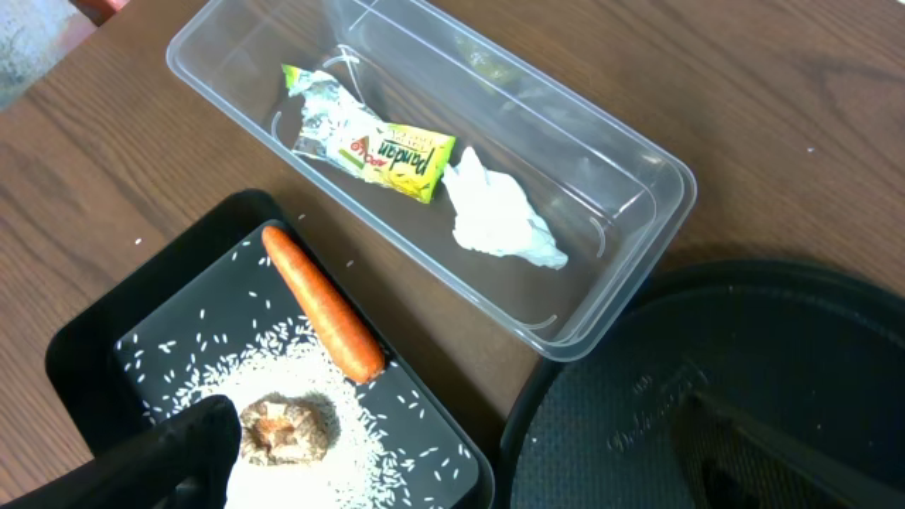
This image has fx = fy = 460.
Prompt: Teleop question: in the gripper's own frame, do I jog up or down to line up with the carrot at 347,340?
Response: down

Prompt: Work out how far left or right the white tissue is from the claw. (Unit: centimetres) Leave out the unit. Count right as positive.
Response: 3.1

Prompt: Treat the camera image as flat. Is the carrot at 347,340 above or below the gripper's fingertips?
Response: Above

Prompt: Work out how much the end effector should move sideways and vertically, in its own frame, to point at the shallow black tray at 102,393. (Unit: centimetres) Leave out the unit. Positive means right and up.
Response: -25.3, -16.1

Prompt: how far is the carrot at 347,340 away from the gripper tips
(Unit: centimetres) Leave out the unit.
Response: 22.8

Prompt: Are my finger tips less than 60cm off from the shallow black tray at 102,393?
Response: Yes

